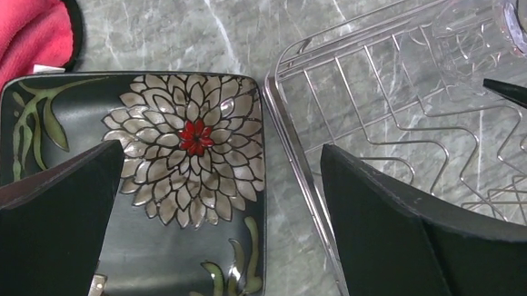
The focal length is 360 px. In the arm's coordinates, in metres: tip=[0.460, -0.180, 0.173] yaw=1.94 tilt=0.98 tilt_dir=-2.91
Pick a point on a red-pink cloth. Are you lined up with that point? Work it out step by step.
Red-pink cloth: pixel (6, 24)
Going straight down, the gripper lands at: (194, 144)
Error right in the image ≈ -0.135 m
Error up in the image ≈ 0.083 m
Image right, in the arm's axes = (cos(yaw), sin(yaw)) = (cos(1.94), sin(1.94)) = (-0.361, 0.933)
Image up, in the arm's axes = (-sin(yaw), cos(yaw)) = (-0.933, -0.361)
Move = error right × image right + error up × image up = -0.135 × (-0.361, 0.933) + 0.083 × (-0.933, -0.361) = (-0.029, -0.156) m
New position = tip + move = (0.460, -0.180) + (-0.029, -0.156) = (0.431, -0.336) m
Distance to move = √((-0.029)² + (-0.156)²) = 0.159 m
Lined up (within 0.02 m)? 0.159 ≥ 0.02, so no
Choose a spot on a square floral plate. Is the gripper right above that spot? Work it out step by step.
Square floral plate: pixel (183, 261)
Going straight down, the gripper lands at: (194, 144)
Error right in the image ≈ -0.006 m
Error up in the image ≈ -0.094 m
Image right, in the arm's axes = (cos(yaw), sin(yaw)) = (cos(1.94), sin(1.94)) = (-0.361, 0.933)
Image up, in the arm's axes = (-sin(yaw), cos(yaw)) = (-0.933, -0.361)
Move = error right × image right + error up × image up = -0.006 × (-0.361, 0.933) + (-0.094) × (-0.933, -0.361) = (0.090, 0.028) m
New position = tip + move = (0.460, -0.180) + (0.090, 0.028) = (0.550, -0.152) m
Distance to move = √(0.090² + 0.028²) = 0.094 m
Lined up (within 0.02 m)? 0.094 ≥ 0.02, so no
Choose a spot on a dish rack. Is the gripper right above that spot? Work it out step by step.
Dish rack: pixel (360, 87)
Going straight down, the gripper lands at: (194, 144)
Error right in the image ≈ 0.154 m
Error up in the image ≈ 0.053 m
Image right, in the arm's axes = (cos(yaw), sin(yaw)) = (cos(1.94), sin(1.94)) = (-0.361, 0.933)
Image up, in the arm's axes = (-sin(yaw), cos(yaw)) = (-0.933, -0.361)
Move = error right × image right + error up × image up = 0.154 × (-0.361, 0.933) + 0.053 × (-0.933, -0.361) = (-0.105, 0.125) m
New position = tip + move = (0.460, -0.180) + (-0.105, 0.125) = (0.355, -0.055) m
Distance to move = √((-0.105)² + 0.125²) = 0.163 m
Lined up (within 0.02 m)? 0.163 ≥ 0.02, so no
